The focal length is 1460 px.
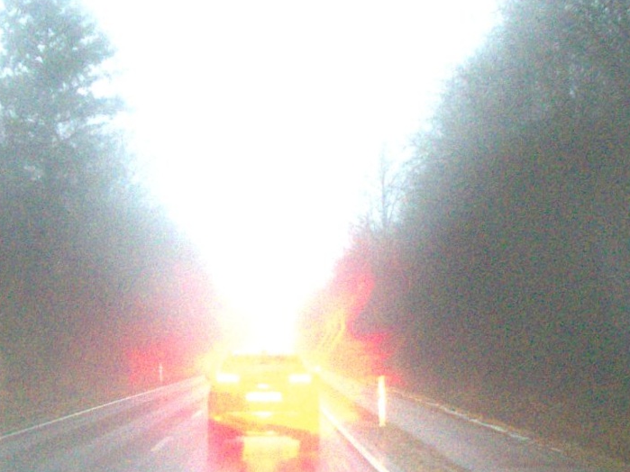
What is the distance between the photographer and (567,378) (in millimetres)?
44615

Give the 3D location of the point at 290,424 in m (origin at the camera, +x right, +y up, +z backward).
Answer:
(-0.36, -2.68, -21.46)

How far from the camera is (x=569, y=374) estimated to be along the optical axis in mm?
44775

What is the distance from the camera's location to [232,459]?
21312 millimetres

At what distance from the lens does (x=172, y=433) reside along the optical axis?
21.3m

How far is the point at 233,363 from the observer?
21589mm

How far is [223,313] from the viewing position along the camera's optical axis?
21.7 m

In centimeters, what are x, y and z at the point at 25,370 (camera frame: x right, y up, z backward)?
(-642, -284, -3207)

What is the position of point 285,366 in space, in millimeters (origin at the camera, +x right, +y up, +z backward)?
(-449, -1855, -21592)

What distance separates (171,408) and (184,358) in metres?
0.74

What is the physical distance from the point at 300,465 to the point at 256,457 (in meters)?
0.66

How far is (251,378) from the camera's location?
70.4 ft

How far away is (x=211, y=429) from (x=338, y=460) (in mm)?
1940

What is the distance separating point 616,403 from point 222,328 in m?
20.3

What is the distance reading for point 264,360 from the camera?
21.7m

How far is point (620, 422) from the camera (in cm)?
3628
